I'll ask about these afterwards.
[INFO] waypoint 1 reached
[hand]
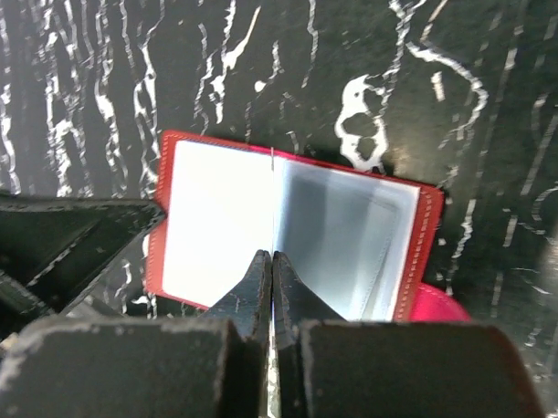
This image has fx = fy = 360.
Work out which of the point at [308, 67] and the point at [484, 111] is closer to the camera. point at [484, 111]
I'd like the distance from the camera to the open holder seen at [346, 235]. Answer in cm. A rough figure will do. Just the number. 17
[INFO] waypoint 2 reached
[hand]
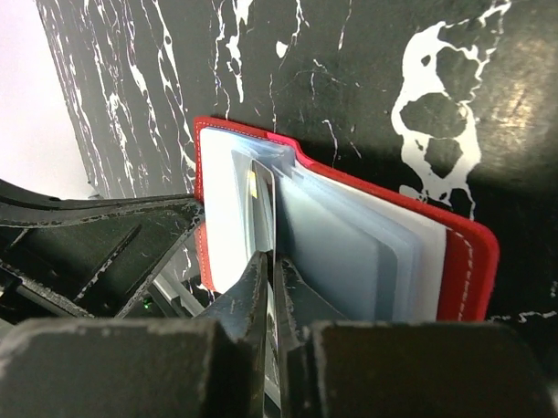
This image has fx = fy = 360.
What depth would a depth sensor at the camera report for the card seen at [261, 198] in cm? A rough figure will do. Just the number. 16
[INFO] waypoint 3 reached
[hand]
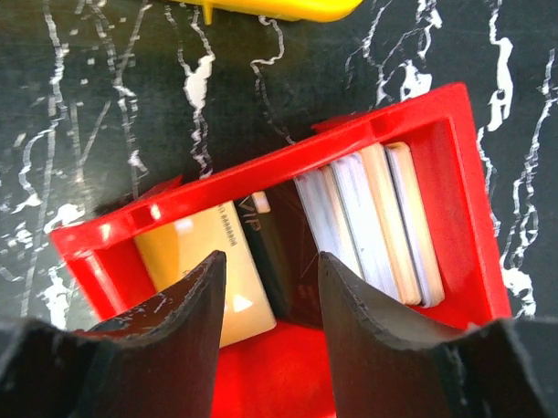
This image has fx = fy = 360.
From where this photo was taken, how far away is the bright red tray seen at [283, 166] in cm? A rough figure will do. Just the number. 13
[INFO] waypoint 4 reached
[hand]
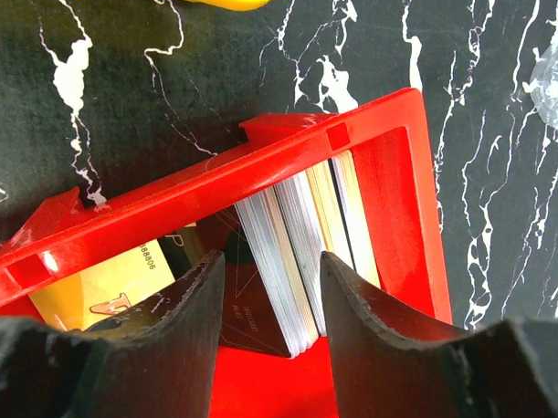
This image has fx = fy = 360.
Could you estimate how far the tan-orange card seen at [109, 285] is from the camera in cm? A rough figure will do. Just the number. 15
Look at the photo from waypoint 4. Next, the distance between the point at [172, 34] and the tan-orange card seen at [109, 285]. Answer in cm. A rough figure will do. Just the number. 11
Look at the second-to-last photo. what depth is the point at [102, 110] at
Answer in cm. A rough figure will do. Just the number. 18
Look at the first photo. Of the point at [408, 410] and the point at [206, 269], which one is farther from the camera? point at [206, 269]
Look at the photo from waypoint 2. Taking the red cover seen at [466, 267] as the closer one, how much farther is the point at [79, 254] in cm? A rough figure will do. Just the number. 9
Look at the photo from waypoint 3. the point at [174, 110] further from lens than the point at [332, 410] yes
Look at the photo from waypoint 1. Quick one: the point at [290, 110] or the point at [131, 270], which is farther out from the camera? point at [131, 270]
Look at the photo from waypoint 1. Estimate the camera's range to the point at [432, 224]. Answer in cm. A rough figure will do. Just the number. 15
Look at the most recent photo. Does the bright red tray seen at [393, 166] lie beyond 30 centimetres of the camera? no
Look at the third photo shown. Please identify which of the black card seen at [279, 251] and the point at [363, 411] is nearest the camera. point at [363, 411]
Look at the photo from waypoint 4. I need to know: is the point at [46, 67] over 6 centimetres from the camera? yes
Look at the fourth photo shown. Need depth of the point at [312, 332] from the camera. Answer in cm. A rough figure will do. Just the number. 16
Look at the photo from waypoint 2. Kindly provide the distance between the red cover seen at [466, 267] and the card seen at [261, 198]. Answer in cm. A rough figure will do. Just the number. 9
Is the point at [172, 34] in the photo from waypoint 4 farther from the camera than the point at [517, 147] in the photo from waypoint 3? no
